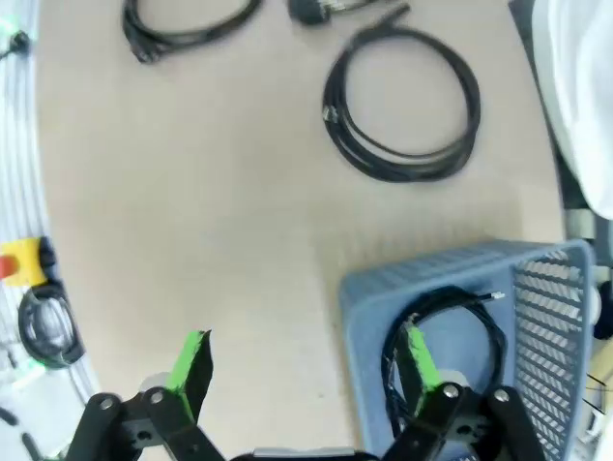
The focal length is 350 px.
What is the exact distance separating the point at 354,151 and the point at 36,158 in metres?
0.52

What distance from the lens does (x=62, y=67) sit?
1.022 feet

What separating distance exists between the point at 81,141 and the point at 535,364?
566mm

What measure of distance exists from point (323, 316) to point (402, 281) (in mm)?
118

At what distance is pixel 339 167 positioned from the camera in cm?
33.8

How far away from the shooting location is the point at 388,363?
348 mm

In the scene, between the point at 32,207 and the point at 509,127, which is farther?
the point at 32,207

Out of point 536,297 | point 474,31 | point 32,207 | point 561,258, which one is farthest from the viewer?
point 32,207

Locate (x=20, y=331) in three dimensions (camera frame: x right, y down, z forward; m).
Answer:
(-0.498, 0.172, 0.444)

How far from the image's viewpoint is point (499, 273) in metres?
0.35

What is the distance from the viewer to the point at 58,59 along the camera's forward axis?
0.31 metres

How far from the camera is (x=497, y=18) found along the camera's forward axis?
1.079 ft

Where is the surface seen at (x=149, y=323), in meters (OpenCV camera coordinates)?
(-0.169, 0.100, 0.342)

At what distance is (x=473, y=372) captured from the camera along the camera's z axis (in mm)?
361

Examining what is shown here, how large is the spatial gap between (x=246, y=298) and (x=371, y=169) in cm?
17.8

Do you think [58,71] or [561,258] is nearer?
[561,258]

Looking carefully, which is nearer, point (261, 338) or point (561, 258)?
point (561, 258)

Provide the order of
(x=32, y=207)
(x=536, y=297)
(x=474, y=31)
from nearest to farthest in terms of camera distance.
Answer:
(x=536, y=297), (x=474, y=31), (x=32, y=207)

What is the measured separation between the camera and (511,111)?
1.115 feet

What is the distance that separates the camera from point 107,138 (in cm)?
32.4

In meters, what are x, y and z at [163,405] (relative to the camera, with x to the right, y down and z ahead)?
(-0.041, 0.050, 0.086)

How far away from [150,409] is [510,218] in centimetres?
38.8

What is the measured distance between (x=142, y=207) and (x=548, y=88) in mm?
465
